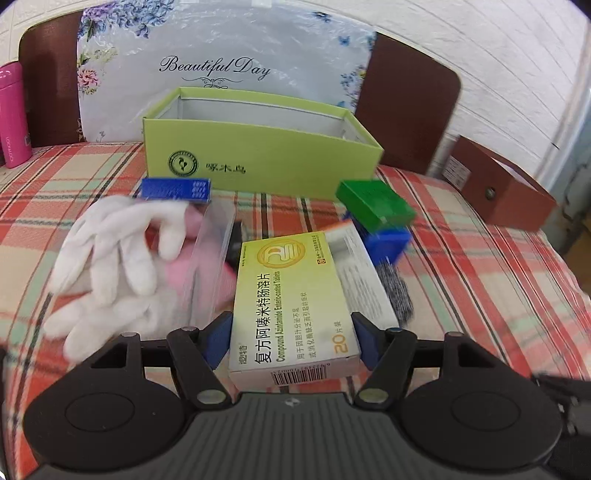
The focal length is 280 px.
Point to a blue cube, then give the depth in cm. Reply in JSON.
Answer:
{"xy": [388, 244], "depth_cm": 25.2}

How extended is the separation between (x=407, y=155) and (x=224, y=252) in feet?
1.464

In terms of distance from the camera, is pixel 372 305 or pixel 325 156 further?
pixel 325 156

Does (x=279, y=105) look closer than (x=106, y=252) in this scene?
No

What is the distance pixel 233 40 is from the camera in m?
0.316

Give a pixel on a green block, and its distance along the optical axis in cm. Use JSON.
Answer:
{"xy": [377, 207], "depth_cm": 23.6}

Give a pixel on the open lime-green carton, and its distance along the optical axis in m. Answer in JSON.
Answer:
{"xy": [259, 155], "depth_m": 0.294}

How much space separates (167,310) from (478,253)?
0.426 m

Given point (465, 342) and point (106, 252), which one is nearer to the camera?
point (465, 342)

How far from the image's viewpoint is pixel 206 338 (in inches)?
4.21

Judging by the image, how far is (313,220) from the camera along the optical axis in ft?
1.043

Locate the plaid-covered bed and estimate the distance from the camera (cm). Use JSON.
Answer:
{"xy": [480, 259], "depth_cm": 35.4}

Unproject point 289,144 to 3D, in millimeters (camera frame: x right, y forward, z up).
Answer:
(-2, 287, 116)

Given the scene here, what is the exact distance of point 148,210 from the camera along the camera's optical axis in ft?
0.623

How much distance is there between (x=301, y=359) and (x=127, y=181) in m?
0.310

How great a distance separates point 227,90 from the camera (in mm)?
366

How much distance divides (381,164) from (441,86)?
0.208 meters

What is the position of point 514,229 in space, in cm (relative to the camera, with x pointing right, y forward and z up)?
(50.4, 47.0, 4.6)

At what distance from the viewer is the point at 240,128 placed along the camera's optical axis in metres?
0.267

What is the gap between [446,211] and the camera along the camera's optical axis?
16.52 inches

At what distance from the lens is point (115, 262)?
194 mm
